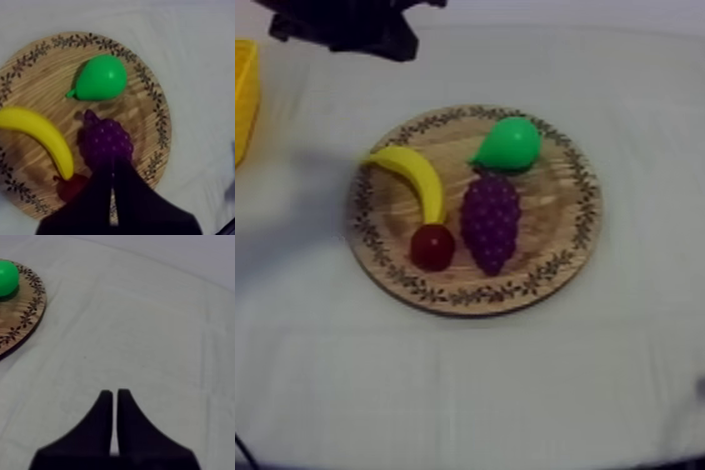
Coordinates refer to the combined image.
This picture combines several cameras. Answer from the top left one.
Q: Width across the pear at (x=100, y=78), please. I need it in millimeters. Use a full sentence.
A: The physical width of the pear at (x=100, y=78) comes out to 81 mm.
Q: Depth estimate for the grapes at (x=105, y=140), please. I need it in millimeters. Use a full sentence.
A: The distance from the camera to the grapes at (x=105, y=140) is 359 mm.
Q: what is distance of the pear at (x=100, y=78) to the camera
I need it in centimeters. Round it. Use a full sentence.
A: In this image, the depth of the pear at (x=100, y=78) is roughly 37 cm.
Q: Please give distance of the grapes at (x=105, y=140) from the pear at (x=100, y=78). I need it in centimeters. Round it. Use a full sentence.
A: The pear at (x=100, y=78) lies at a distance from the grapes at (x=105, y=140) of about 9 cm.
